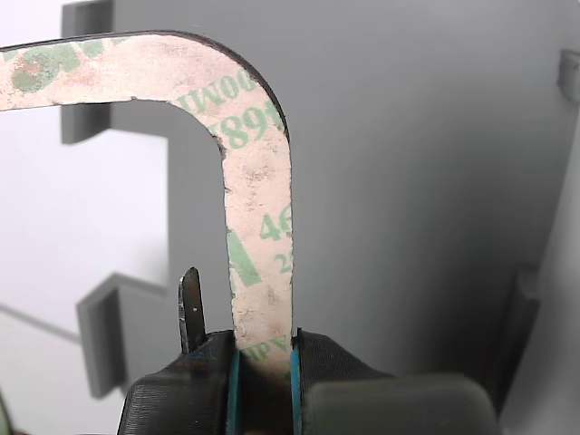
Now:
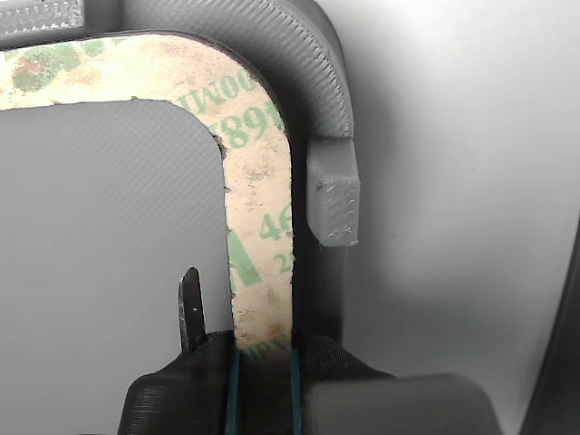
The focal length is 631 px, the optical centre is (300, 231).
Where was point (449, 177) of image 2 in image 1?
out of view
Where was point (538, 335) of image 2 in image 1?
out of view
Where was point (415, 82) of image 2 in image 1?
out of view
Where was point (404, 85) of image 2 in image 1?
out of view
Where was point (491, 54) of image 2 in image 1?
out of view
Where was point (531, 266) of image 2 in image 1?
out of view
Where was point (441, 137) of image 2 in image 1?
out of view
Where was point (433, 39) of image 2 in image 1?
out of view
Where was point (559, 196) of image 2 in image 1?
out of view
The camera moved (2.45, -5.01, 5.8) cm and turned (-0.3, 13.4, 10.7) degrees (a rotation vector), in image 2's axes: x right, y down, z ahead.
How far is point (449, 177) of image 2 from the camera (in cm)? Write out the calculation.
Match in image 1: out of view, so can't triangulate
Depth ~ 17.5 cm
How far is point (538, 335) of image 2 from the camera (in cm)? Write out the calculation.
Match in image 1: out of view, so can't triangulate
Depth ~ 20.2 cm
